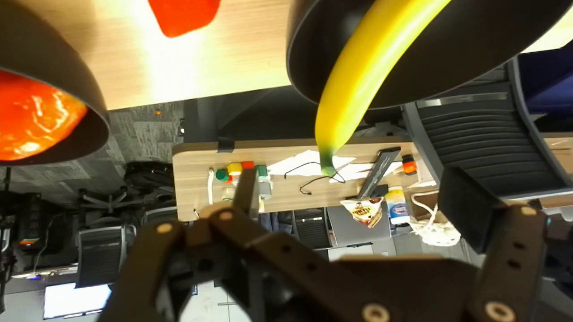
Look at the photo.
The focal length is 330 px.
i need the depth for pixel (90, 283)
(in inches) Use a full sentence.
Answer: Pixel (90, 283) lies at roughly 144.2 inches from the camera.
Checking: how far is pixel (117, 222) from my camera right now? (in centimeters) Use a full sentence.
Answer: In this image, the depth of pixel (117, 222) is roughly 409.3 centimeters.
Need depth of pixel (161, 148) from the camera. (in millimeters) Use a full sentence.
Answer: The z-distance from the camera to pixel (161, 148) is 2850 millimeters.
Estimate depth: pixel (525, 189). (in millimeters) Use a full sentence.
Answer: In this image, the depth of pixel (525, 189) is roughly 1015 millimeters.
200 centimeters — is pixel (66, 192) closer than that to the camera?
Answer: No.
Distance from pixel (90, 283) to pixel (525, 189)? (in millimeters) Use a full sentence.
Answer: The estimated distance from pixel (90, 283) to pixel (525, 189) is 4160 millimeters.
